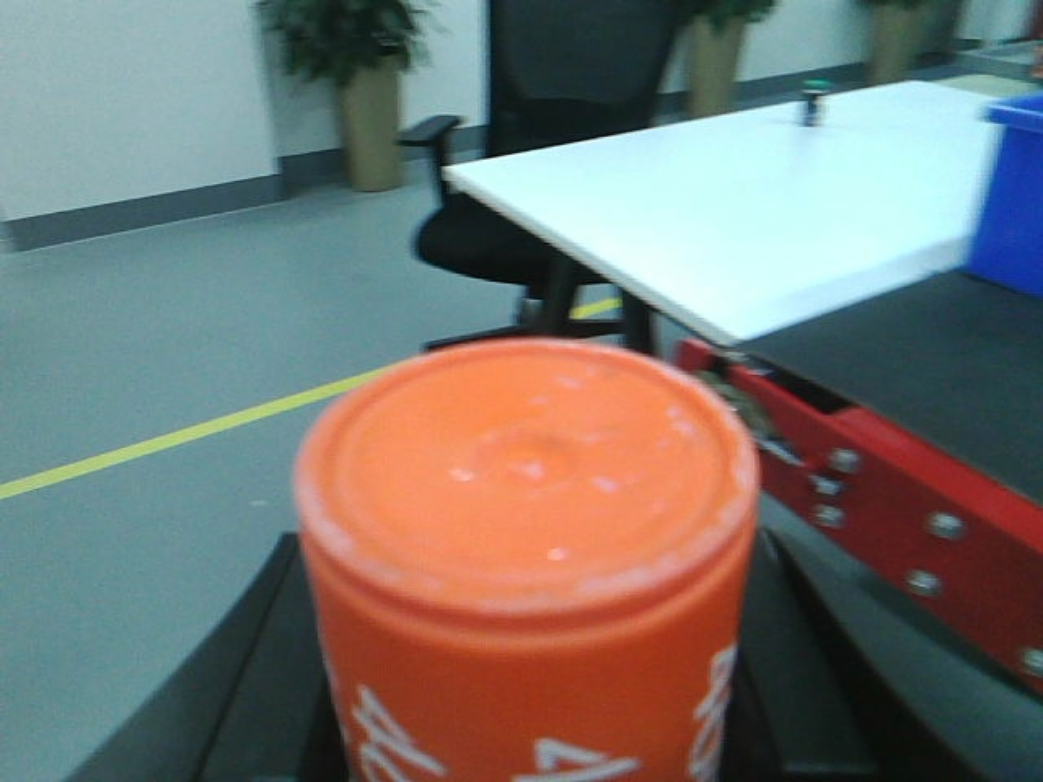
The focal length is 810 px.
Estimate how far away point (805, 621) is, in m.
0.10
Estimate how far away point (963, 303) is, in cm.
80.2
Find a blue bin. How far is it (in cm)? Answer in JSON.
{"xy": [1014, 186], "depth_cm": 79.4}
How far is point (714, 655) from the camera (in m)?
0.08
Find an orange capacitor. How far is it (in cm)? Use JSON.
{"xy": [530, 523], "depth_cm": 7.7}
